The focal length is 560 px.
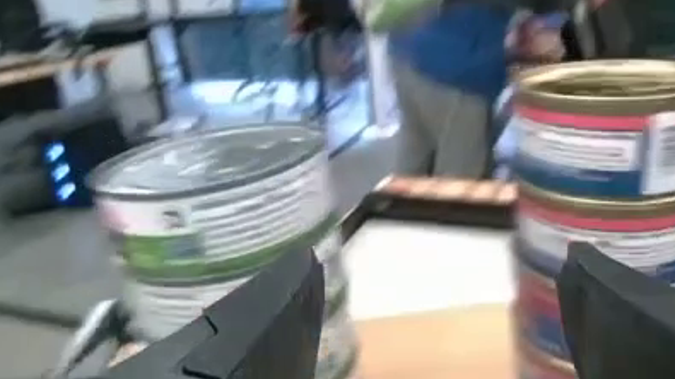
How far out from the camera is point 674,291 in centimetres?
7.7

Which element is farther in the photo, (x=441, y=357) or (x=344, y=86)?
(x=344, y=86)

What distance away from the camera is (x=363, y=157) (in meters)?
3.806

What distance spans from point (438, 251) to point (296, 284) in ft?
2.278

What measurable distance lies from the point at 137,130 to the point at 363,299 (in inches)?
167.99

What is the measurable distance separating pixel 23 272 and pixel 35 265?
2.50 inches

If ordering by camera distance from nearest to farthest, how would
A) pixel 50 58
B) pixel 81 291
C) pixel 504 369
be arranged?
pixel 504 369 < pixel 81 291 < pixel 50 58

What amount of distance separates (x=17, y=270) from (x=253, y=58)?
2.884 meters

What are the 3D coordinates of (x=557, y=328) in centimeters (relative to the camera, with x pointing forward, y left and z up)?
(24.1, -9.9, -6.3)

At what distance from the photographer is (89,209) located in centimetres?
358.4

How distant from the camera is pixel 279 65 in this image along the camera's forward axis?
511.2cm

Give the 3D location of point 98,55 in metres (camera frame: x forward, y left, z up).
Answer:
(3.848, 1.600, 0.906)

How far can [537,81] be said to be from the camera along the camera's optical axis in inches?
9.07

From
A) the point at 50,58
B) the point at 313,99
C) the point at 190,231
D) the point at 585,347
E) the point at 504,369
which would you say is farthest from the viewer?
the point at 313,99

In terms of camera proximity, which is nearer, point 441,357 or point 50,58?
point 441,357

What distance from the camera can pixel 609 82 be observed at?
22.2cm

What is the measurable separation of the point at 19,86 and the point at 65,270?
1.417 m

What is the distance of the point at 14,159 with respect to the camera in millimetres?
3549

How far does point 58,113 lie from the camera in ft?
12.309

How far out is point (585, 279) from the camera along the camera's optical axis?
0.288 ft

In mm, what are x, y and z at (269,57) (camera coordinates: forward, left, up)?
(5099, 612, 1210)

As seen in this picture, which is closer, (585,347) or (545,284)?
(585,347)

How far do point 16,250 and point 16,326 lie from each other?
866mm
